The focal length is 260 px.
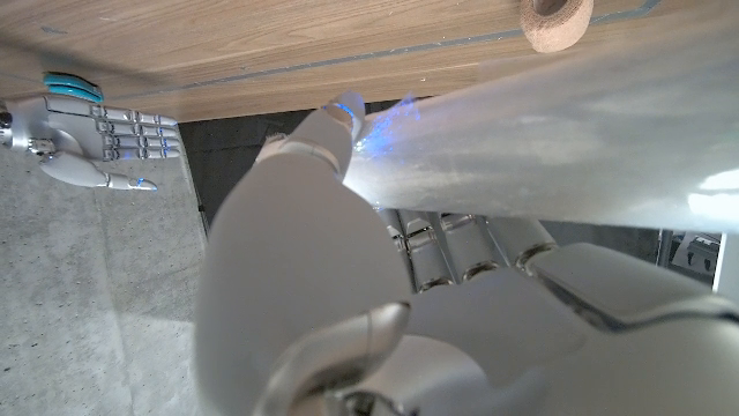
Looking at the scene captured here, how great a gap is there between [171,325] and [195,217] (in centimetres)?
40.3

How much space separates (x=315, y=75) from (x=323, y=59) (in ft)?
0.249

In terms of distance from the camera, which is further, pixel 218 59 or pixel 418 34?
pixel 218 59

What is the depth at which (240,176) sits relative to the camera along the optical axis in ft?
3.275

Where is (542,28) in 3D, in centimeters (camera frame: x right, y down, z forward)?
(17.9, -18.5, 26.7)

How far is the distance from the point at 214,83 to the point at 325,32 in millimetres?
318

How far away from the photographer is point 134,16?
0.318 metres

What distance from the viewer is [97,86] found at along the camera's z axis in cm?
53.3

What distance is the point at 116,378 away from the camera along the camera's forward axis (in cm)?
83.6

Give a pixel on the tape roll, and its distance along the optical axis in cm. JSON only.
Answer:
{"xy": [555, 21], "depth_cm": 25.9}

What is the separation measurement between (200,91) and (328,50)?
1.200 feet

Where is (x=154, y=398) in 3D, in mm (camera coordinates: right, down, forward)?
(-806, 606, 952)

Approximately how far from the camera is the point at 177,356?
1036mm

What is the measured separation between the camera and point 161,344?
973mm

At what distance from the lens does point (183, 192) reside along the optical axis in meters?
1.047

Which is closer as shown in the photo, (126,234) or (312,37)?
(312,37)

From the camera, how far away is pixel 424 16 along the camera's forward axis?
1.104ft

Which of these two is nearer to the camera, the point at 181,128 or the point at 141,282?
the point at 141,282
